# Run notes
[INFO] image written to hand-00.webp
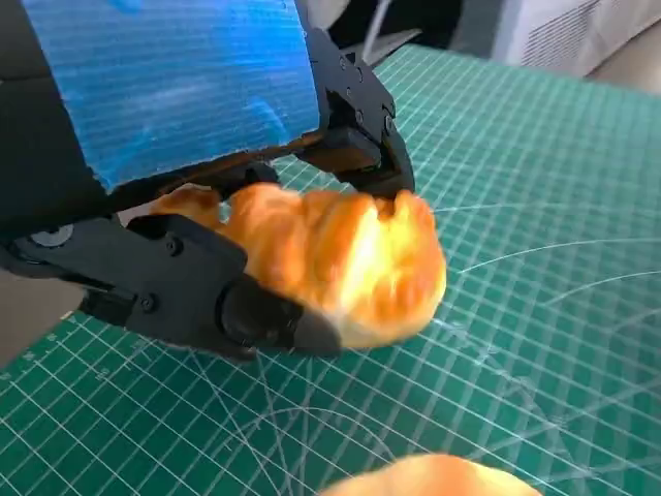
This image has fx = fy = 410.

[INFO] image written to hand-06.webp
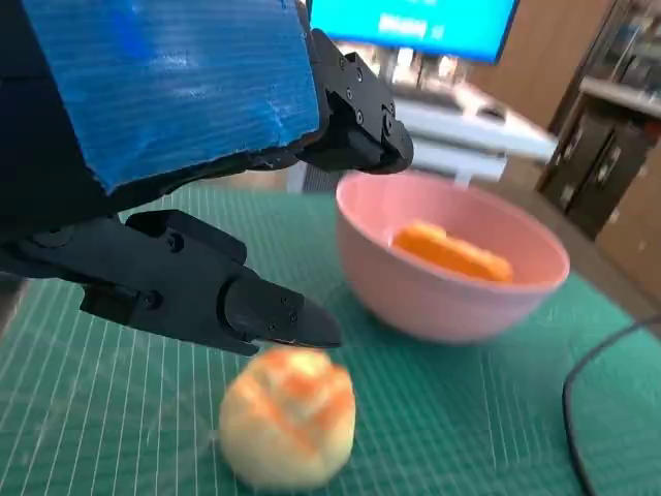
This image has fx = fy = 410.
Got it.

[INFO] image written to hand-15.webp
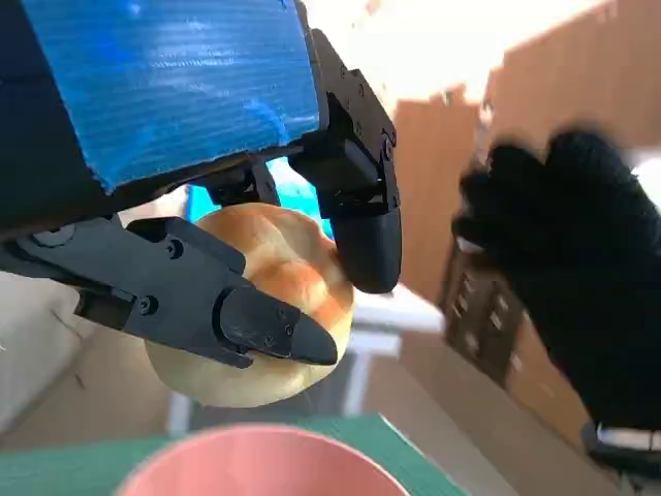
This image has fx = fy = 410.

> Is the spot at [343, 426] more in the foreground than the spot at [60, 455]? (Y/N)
N
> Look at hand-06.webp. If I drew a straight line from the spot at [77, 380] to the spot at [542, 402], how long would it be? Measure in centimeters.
32.7 cm
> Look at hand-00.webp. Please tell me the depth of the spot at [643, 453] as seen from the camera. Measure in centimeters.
13.2 cm
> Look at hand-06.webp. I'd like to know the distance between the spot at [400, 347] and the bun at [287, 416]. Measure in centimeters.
14.9 cm
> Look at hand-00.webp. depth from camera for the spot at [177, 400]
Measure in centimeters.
14.5 cm
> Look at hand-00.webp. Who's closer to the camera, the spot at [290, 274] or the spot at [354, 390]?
the spot at [290, 274]
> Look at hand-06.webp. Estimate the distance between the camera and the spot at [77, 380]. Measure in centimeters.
23.5 cm
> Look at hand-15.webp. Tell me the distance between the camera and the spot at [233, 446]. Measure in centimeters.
31.6 cm
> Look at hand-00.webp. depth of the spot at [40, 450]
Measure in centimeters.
13.4 cm
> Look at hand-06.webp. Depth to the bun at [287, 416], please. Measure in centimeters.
20.1 cm
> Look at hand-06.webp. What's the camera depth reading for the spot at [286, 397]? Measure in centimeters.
20.8 cm
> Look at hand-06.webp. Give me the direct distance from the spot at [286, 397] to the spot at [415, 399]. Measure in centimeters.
11.8 cm
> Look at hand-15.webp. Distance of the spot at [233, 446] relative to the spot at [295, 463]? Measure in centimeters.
5.4 cm
